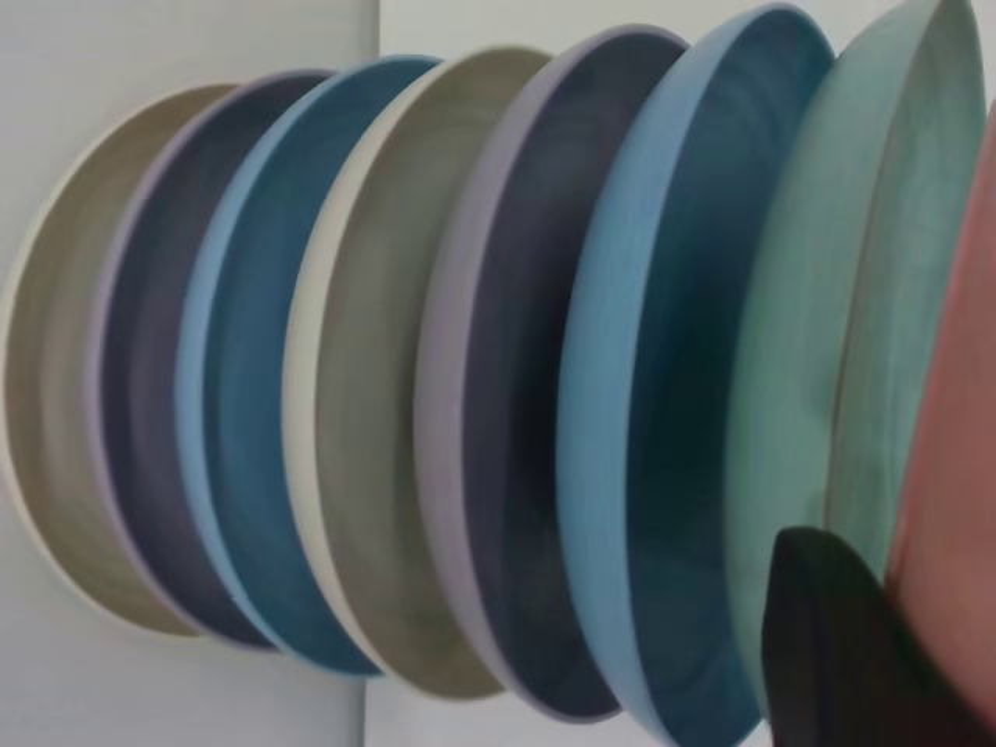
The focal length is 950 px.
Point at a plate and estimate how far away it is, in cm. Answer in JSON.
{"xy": [503, 276], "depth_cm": 22.4}
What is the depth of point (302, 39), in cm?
40.2
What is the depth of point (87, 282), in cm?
29.8
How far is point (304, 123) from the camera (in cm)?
25.4
